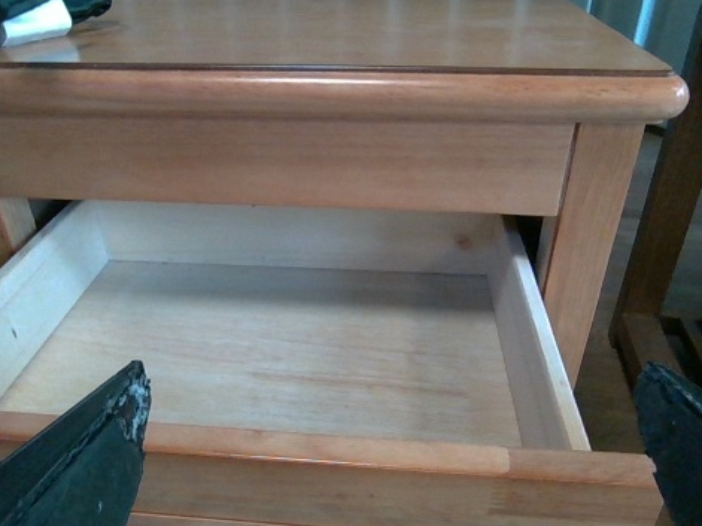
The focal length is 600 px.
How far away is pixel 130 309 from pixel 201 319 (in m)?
0.061

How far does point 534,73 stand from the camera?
0.315 meters

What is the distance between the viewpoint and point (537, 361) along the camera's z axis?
1.084 feet

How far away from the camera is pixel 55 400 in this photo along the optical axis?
383mm

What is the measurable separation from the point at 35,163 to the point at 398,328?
27.3cm

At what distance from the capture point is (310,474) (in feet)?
0.728

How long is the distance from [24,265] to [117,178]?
0.319 ft

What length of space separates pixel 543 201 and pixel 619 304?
574 mm

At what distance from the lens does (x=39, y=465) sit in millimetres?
73

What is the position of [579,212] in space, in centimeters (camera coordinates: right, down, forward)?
(13.8, -3.1, 36.3)

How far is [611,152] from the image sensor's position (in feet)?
1.114

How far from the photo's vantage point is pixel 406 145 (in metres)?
0.343

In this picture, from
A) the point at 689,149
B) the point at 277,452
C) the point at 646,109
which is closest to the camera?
the point at 277,452

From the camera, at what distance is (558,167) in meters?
0.346

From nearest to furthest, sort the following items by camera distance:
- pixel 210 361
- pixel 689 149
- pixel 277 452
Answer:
pixel 277 452, pixel 210 361, pixel 689 149

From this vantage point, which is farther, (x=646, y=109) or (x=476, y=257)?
(x=476, y=257)

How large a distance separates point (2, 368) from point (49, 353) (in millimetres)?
42

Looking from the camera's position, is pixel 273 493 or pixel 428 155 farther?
pixel 428 155

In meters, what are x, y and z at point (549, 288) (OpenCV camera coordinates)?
(0.131, 0.017, 0.396)

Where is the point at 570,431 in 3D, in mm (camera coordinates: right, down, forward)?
(100, 77, 275)

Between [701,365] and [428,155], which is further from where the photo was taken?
[701,365]

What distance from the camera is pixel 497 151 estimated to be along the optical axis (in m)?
0.342

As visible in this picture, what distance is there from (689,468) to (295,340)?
35.8 centimetres
